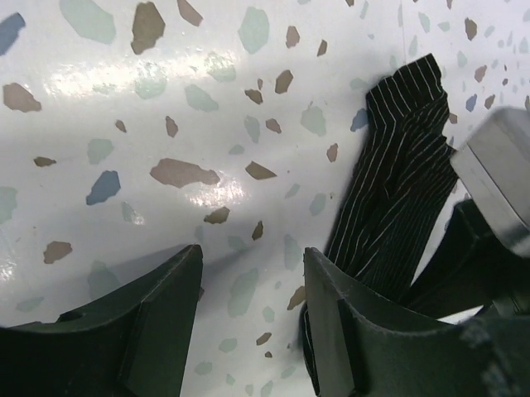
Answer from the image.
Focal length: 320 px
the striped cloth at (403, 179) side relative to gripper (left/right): Right.
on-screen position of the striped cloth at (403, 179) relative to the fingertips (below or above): Above.
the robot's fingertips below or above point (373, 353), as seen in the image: Above.
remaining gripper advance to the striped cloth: 7 centimeters.
